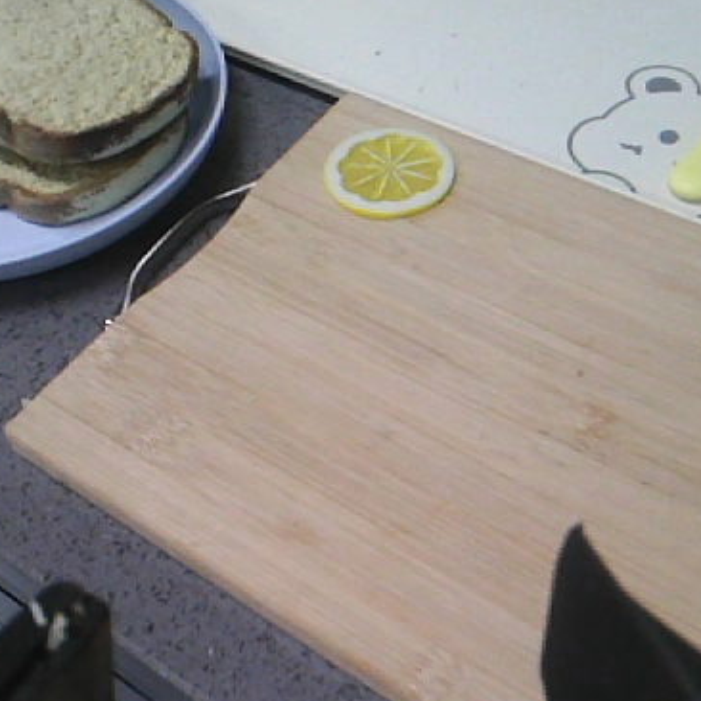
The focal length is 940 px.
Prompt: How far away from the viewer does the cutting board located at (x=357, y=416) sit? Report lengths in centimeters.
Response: 35.3

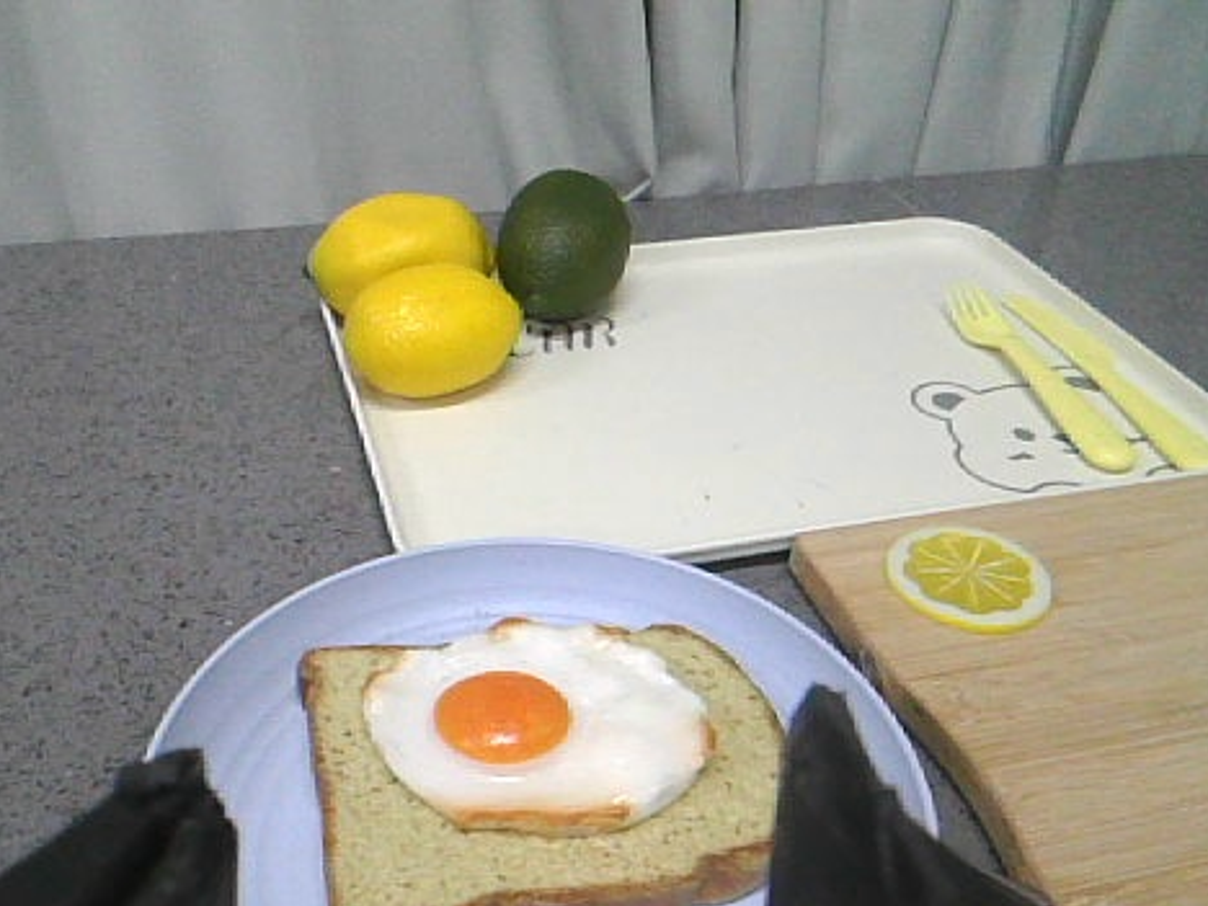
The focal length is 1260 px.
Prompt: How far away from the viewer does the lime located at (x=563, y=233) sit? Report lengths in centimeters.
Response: 60.7

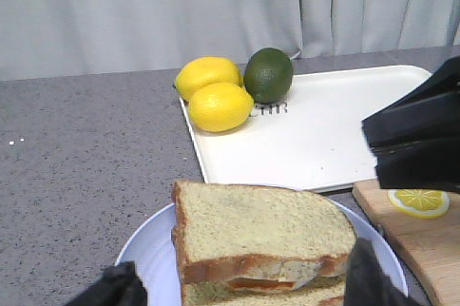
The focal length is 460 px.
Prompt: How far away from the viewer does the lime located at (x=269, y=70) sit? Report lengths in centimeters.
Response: 60.3

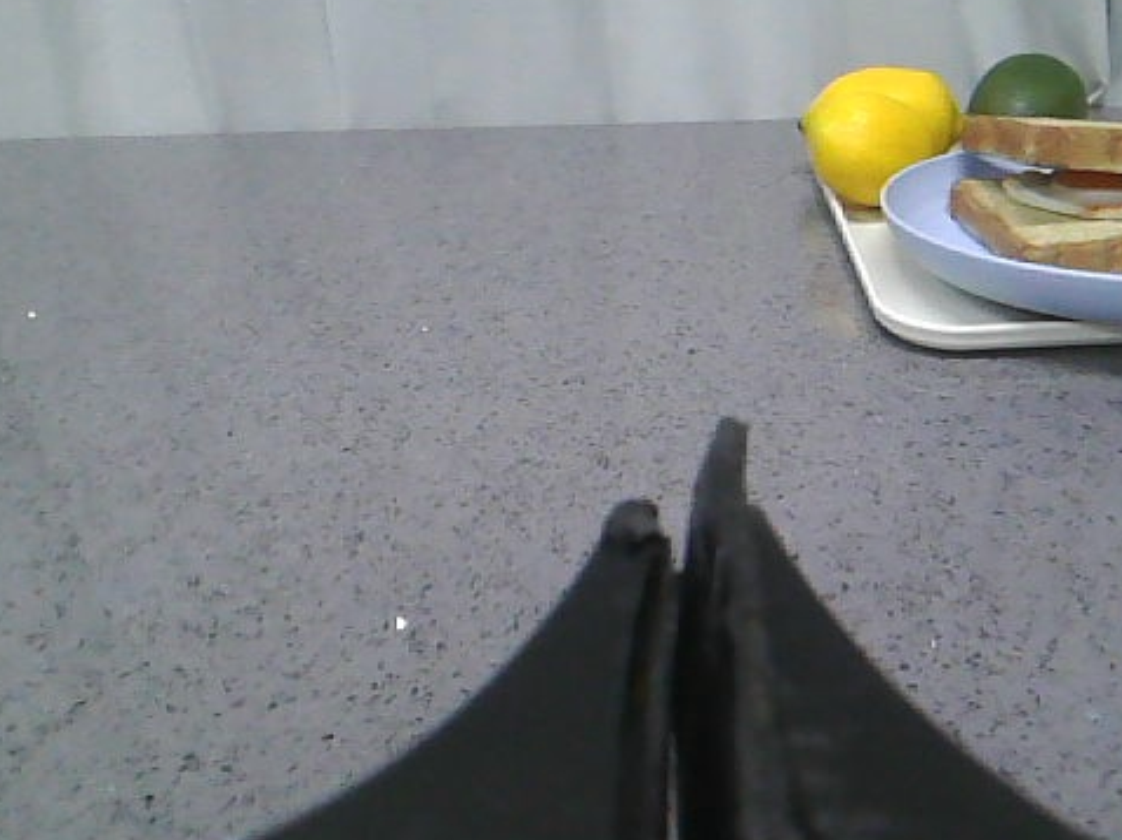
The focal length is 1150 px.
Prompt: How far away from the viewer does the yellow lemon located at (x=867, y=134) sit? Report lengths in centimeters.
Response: 59.5

